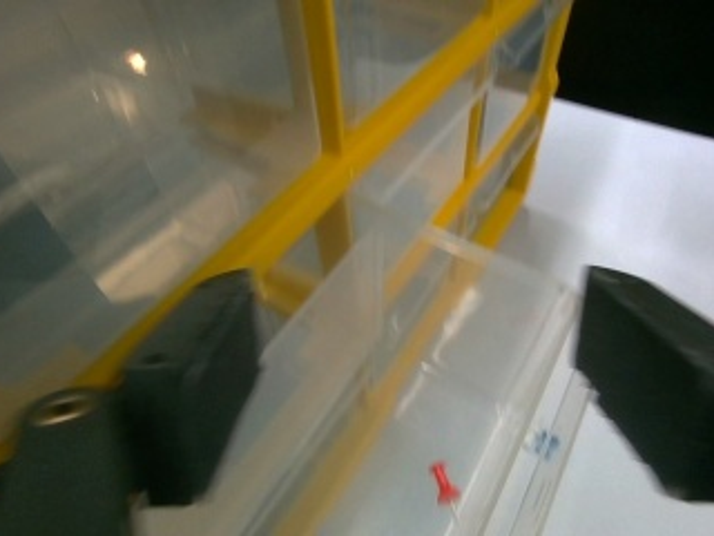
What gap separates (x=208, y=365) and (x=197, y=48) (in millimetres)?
72

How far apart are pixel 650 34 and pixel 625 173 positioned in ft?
1.069

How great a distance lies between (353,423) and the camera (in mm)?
288

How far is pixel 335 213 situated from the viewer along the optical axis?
168 millimetres

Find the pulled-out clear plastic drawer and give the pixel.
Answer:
[456,414]

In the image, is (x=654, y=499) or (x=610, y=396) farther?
(x=654, y=499)

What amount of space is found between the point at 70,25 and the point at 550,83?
0.339 metres

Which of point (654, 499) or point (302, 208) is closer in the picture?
point (302, 208)

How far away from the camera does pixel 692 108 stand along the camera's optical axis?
2.247 feet

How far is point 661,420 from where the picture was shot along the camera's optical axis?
0.069 m

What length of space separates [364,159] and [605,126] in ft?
1.519

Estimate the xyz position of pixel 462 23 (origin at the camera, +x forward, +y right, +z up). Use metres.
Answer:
(0.204, 0.045, 0.105)

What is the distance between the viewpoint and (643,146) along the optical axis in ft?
1.620

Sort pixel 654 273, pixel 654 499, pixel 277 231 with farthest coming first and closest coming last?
pixel 654 273, pixel 654 499, pixel 277 231

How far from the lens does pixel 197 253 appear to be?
0.406 ft

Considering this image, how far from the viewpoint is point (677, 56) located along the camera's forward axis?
653 millimetres

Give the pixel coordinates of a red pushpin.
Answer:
(440, 483)

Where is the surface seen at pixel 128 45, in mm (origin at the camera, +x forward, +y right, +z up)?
(92, -43, 42)

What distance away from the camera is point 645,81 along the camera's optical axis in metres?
0.694
